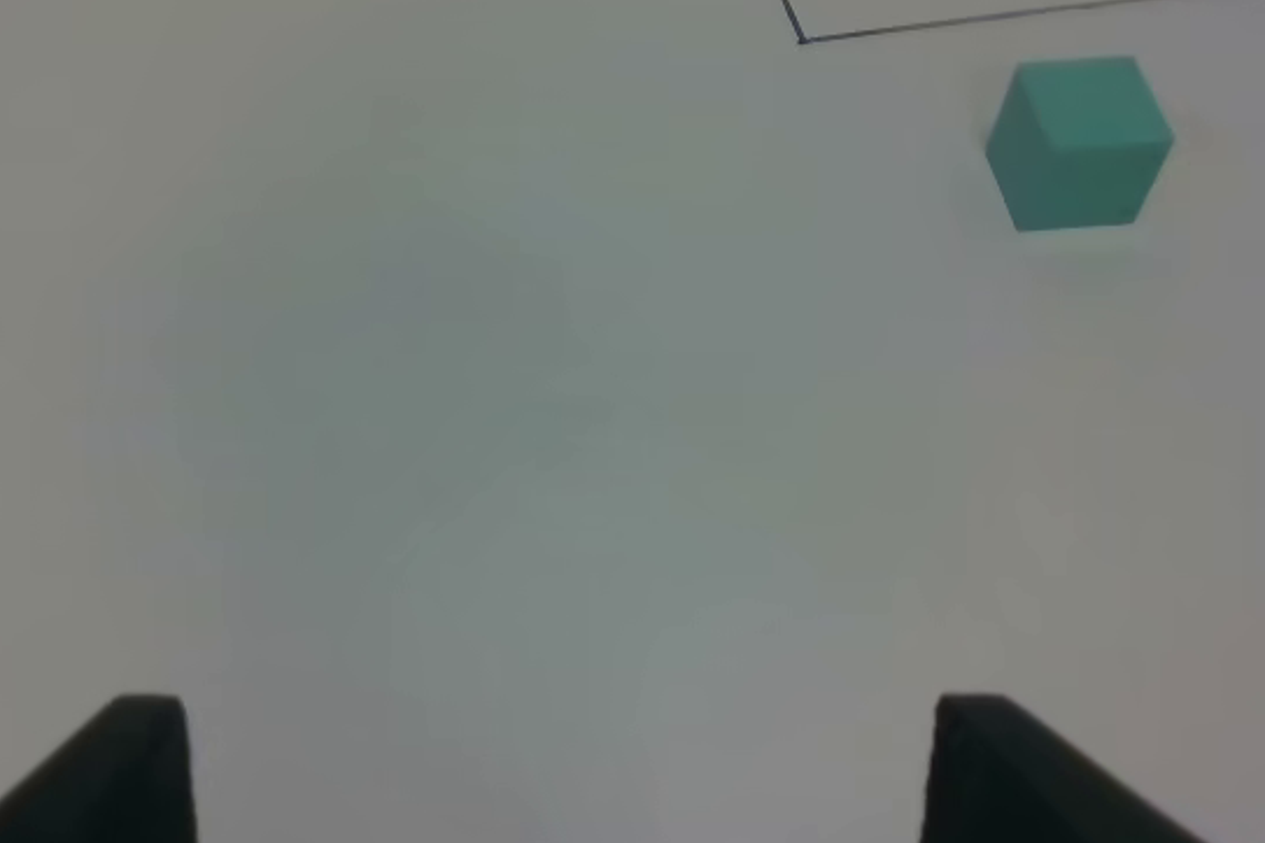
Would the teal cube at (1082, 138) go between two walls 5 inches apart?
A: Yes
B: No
A
